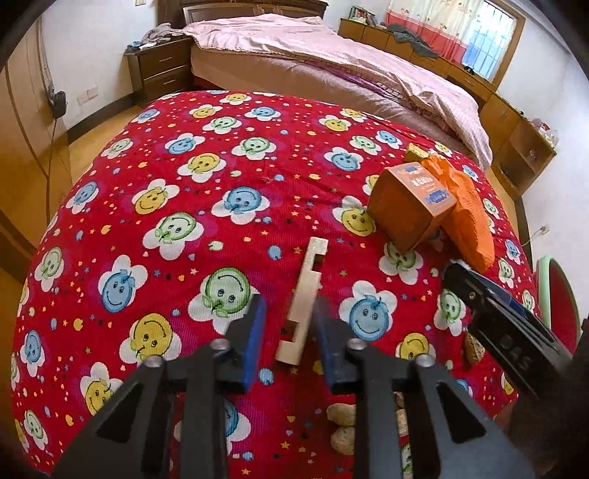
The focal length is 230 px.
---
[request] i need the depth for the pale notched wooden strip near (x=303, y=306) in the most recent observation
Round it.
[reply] Roughly 5 in from the viewpoint.
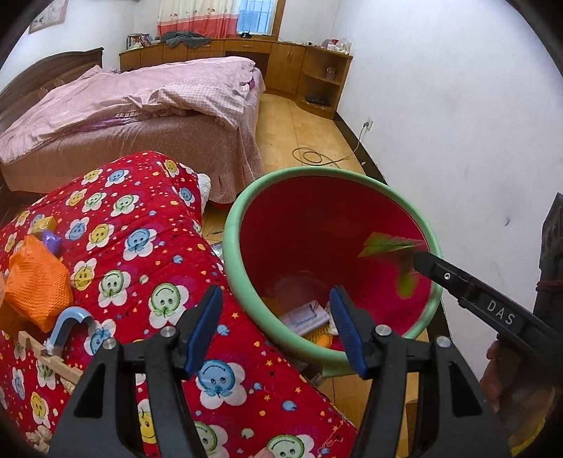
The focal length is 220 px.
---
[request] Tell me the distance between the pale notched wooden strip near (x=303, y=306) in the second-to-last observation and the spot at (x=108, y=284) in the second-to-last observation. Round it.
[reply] About 5 in apart.
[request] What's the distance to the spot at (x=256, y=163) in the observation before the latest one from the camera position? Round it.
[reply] 7 in, roughly.
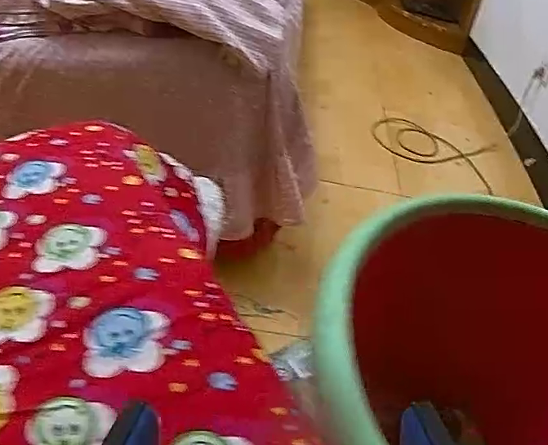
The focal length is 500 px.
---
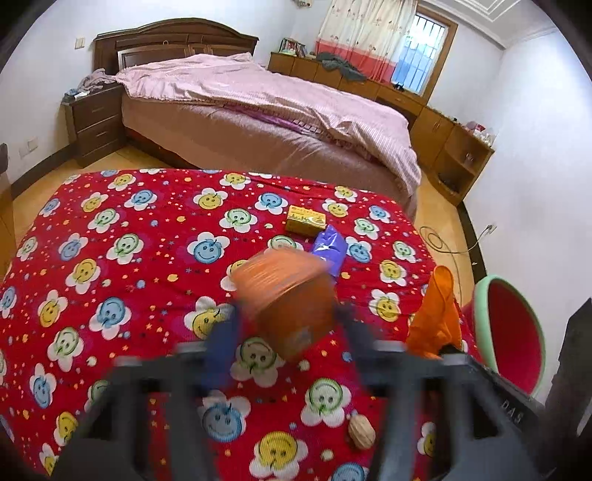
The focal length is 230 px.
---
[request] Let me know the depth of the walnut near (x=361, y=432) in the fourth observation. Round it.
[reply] 4 in.
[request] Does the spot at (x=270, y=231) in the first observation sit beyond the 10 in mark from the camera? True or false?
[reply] False.
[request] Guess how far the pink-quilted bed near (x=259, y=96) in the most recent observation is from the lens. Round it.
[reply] Estimated at 34 in.
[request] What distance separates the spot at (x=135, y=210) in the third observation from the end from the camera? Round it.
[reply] Roughly 8 in from the viewpoint.
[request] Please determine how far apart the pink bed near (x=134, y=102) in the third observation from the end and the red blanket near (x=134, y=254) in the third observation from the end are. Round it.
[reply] Just about 31 in.
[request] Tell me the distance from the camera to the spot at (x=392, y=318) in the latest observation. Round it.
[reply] It's about 8 in away.
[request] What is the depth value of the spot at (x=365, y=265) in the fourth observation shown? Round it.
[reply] Maybe 10 in.
